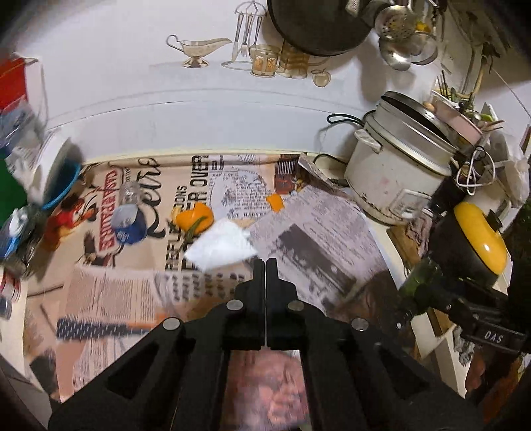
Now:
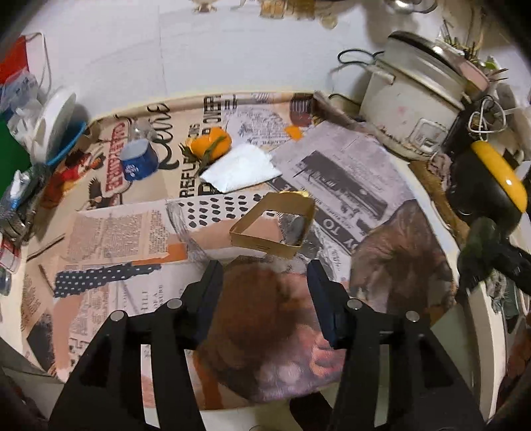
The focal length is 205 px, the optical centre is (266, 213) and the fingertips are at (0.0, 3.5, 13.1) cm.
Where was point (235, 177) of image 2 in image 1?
[214, 258]
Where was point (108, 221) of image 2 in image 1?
[103, 281]
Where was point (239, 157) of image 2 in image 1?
[219, 237]
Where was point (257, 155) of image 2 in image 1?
[235, 235]
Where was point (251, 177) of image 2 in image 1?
[229, 258]
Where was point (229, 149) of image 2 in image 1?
[212, 222]
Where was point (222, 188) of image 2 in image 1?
[202, 268]
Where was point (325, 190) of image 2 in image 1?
[296, 270]
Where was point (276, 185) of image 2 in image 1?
[252, 264]
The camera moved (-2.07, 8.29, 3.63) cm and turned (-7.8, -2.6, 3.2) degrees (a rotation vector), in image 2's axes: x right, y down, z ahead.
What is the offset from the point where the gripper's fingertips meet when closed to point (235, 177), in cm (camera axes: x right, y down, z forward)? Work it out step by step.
In image 1: (214, 258)
Lens distortion: small
Without the rotation = (214, 258) rotated by (7.8, 2.6, -3.2) degrees = (227, 232)
Shift in y = 232 − 177 = 55 px
Pixels from centre = 232 − 213 = 19 px
Depth = (focal length × move down − pixels from centre × move ahead) ÷ shift = (205 × 8.29 − 19 × 3.63) ÷ 55 = (1699.45 − 68.97) ÷ 55 = 1630.48 ÷ 55 = 29.6 cm
Right of the camera = (x − centre x) × depth ÷ focal length = (235 − 266) × 29.6 ÷ 205 = -4.5 cm
Down from the camera = (y − centre y) × depth ÷ focal length = (177 − 213) × 29.6 ÷ 205 = -5.2 cm
Offset = (right, down, depth) − fingertips = (-4.5, -5.2, 29.6) − (0.0, 3.5, 13.1) = (-4.5, -8.7, 16.5) cm
Is that point where the fingertips would close? no
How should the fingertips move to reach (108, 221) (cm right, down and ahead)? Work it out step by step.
In image 1: (103, 281)
Lens distortion: too large to triangulate
Depth by eye ≈ 24.0 cm
Right of the camera ≈ -23.8 cm
Down from the camera ≈ 1.2 cm
Offset = (right, down, depth) − fingertips = (-23.8, 1.2, 24.0) − (0.0, 3.5, 13.1) = (-23.8, -2.3, 10.9) cm
Is that point where the fingertips would close? no
